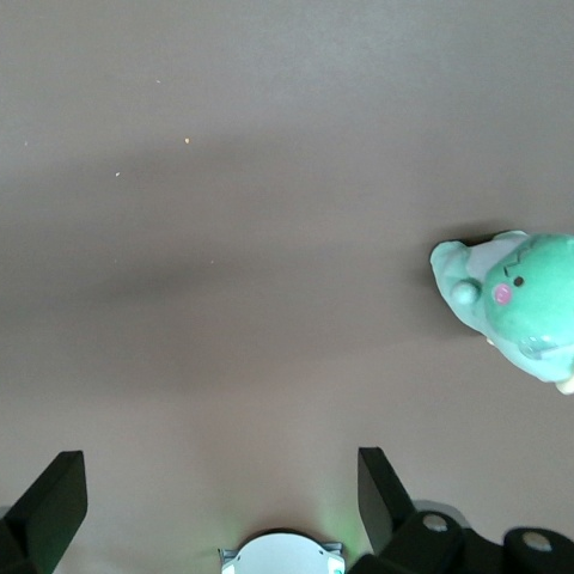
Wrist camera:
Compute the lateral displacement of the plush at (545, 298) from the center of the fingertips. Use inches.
The lateral shift required before the jaws line up with the plush at (545, 298) is 9.3 inches to the right.
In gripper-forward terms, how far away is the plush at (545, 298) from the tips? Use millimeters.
The axial distance from the jaws to the plush at (545, 298) is 190 millimeters.
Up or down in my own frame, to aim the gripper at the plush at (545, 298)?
For pointing at the plush at (545, 298), the required vertical shift in the gripper frame is up.
